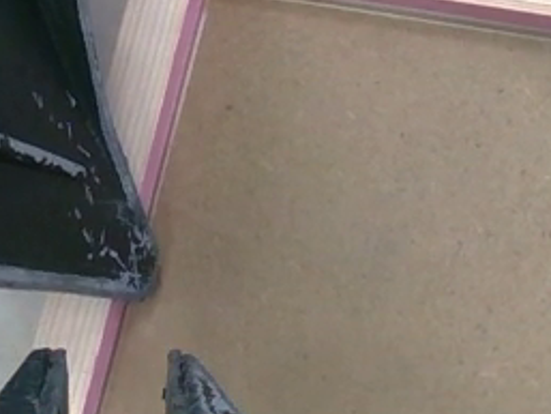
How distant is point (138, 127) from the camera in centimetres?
21.1

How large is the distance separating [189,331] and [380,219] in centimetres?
4.9

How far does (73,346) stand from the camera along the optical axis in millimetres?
203

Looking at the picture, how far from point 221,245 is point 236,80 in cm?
3.9

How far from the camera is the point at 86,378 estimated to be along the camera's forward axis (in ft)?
0.662

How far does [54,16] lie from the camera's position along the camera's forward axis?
6.46 inches

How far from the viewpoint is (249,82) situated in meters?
0.219

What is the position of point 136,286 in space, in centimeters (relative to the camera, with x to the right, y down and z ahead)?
(-3.1, 1.7, 20.2)

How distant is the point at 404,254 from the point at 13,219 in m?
0.086

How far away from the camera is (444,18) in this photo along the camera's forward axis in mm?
216

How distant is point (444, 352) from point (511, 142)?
0.047 meters

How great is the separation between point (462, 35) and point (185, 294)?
85mm

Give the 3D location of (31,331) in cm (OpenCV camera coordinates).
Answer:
(-6.0, 3.1, 22.3)

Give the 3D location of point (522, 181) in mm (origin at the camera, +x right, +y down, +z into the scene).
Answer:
(51, -5, 208)

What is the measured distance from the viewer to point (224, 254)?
0.211 meters

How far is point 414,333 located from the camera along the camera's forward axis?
20.4cm

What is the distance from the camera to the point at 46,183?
17.2 centimetres

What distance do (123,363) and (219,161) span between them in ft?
0.168
